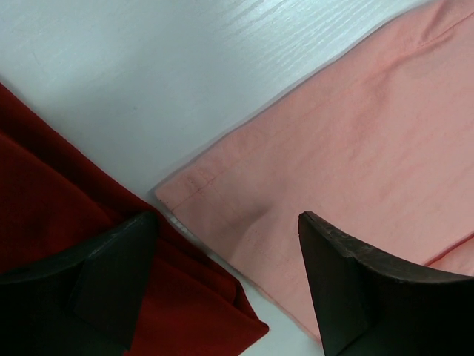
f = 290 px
Operator: I want a half-size crop that excludes the part of the dark red cloth at x=58, y=200. Which half do I discard, right or left?
Robot: left
Operator: Turning the camera which way, right or left, would succeed in moving the pink cloth at x=367, y=147 toward the centre of the frame?
Robot: right
